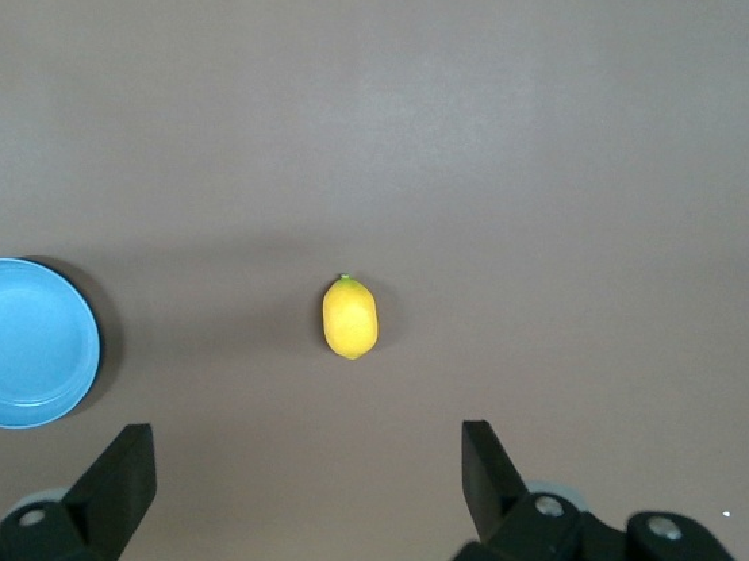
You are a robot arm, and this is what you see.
- Identify the smaller object in real life: the yellow lemon or the blue plate at (8, 331).
- the yellow lemon
- Compared with the blue plate at (8, 331), is the yellow lemon further right or left in the photo?
- right
